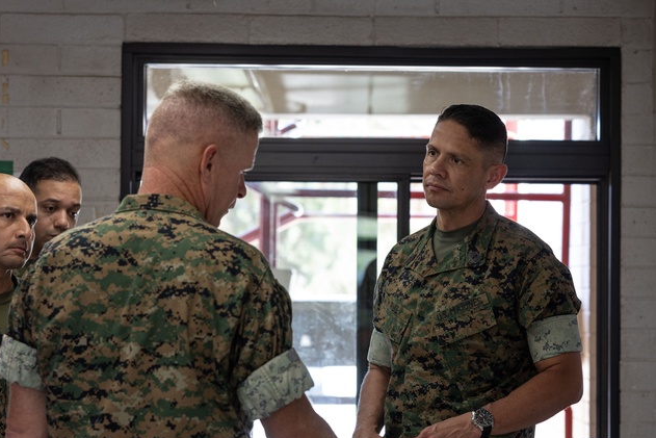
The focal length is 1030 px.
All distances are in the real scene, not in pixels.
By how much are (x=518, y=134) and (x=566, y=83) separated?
291 millimetres

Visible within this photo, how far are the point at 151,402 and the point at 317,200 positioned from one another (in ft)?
8.78

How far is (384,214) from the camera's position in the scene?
4272 mm

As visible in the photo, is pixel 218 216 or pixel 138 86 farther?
pixel 138 86

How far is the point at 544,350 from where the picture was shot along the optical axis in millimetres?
2376

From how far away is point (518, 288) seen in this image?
245cm

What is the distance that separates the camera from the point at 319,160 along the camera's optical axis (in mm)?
4239

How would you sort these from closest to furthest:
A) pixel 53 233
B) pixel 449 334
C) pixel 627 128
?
pixel 449 334
pixel 53 233
pixel 627 128

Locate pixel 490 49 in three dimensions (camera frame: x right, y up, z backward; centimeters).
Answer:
(66, 69, -419)

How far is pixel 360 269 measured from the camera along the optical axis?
428cm

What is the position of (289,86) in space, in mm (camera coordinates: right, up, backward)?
(-158, 546, -4291)

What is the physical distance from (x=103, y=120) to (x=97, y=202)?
335mm

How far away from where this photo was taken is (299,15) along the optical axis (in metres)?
4.22

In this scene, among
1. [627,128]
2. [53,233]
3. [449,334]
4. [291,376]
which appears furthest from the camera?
[627,128]

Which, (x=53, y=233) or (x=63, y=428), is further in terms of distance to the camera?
(x=53, y=233)

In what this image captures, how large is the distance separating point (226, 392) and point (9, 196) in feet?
4.08

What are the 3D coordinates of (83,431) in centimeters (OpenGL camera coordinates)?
(-39, -34, -168)

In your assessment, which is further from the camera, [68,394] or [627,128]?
[627,128]

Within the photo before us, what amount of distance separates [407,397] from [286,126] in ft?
6.56

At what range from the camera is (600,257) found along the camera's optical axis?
423 cm

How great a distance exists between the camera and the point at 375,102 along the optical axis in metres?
4.26

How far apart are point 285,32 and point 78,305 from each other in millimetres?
2701

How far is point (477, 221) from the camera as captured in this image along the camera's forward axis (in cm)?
259
